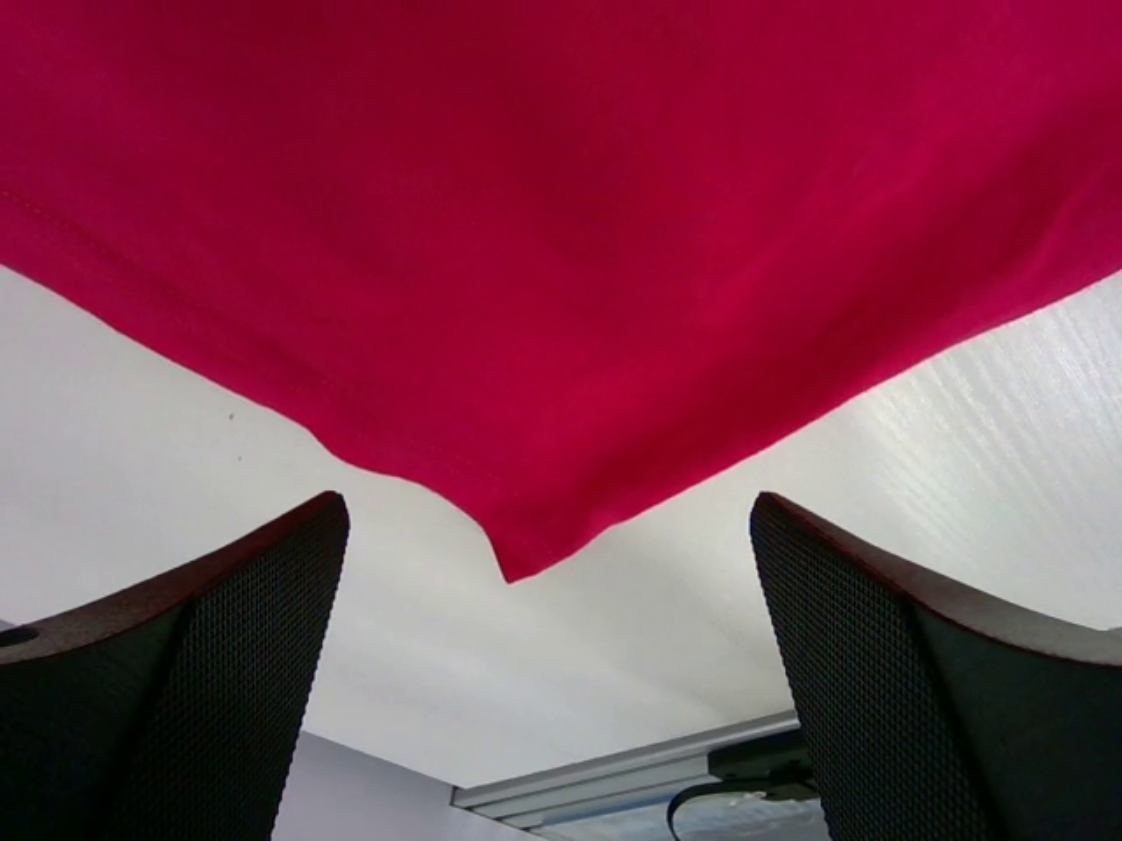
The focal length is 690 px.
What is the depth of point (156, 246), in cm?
16.7
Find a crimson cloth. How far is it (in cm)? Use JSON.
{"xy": [551, 258], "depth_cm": 16.1}
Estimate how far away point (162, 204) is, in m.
0.159
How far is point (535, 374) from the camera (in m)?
0.186
